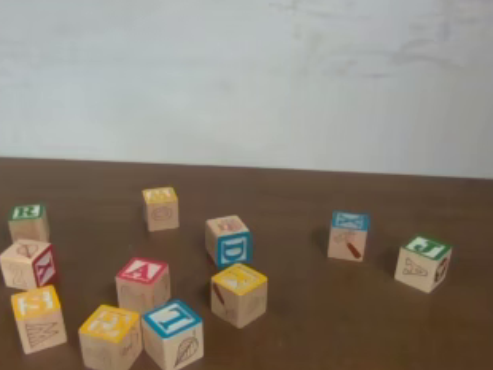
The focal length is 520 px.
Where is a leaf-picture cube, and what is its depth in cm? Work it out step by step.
Pixel: (143, 278)
Edge pixels: (116, 285), (169, 285)
Apparent size = 169 - 116 = 53 px
True size ≈ 3.9 cm
Depth = focal length × true size / apparent size = 520 × 3.9 / 53 = 38.3 cm
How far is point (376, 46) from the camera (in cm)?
55.2
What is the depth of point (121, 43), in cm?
59.2
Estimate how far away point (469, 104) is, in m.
0.57
